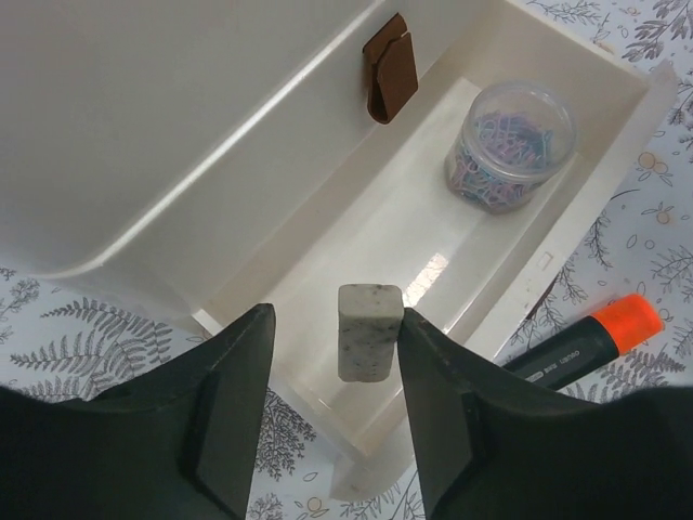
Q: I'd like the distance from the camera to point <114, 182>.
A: 0.101 m
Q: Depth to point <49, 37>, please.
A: 0.069 m
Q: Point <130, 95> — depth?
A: 0.089 m
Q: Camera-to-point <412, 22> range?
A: 0.164 m
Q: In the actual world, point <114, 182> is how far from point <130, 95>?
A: 0.022 m
